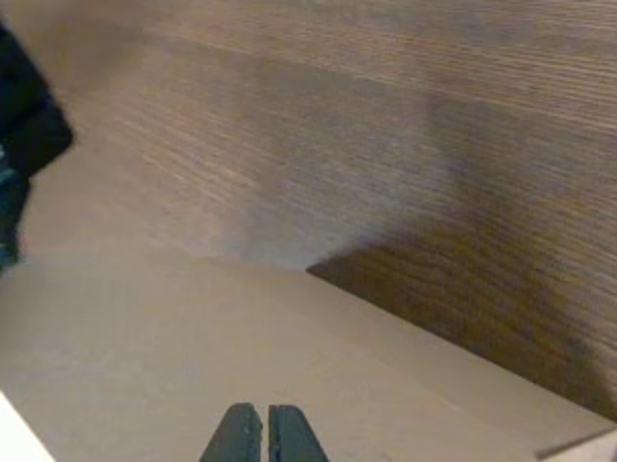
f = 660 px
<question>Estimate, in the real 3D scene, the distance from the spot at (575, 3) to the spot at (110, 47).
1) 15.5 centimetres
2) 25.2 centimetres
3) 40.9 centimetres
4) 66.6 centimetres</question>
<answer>3</answer>
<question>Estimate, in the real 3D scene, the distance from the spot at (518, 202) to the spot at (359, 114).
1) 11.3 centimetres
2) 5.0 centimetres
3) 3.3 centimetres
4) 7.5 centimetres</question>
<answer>1</answer>
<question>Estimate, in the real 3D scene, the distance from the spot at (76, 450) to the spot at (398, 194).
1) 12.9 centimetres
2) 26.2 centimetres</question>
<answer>2</answer>
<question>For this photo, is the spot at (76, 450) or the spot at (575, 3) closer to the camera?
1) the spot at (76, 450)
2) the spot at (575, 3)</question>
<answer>1</answer>
